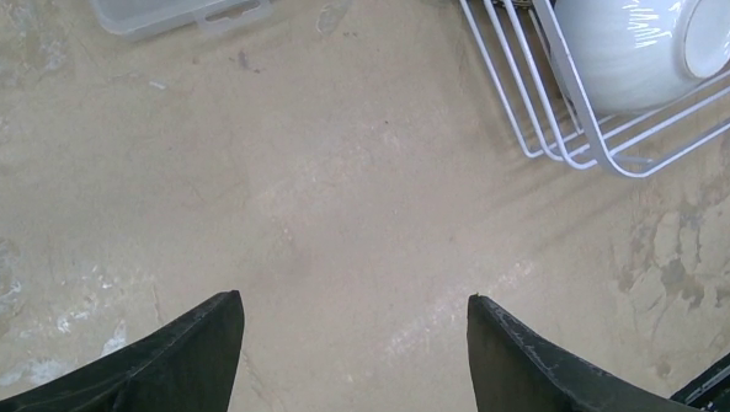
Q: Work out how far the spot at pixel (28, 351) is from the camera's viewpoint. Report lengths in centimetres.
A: From where the picture was taken, the spot at pixel (28, 351) is about 30.5 cm away.
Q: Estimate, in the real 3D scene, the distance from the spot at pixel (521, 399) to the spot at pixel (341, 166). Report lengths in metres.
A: The 3D distance between the spot at pixel (521, 399) and the spot at pixel (341, 166) comes to 0.268 m.
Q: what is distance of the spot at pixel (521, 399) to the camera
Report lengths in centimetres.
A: From the viewpoint of this photo, the spot at pixel (521, 399) is 9.1 cm away.
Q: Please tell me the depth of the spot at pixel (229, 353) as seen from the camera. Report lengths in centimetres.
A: The z-distance from the camera to the spot at pixel (229, 353) is 13.5 cm.
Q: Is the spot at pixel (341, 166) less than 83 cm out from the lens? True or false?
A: True
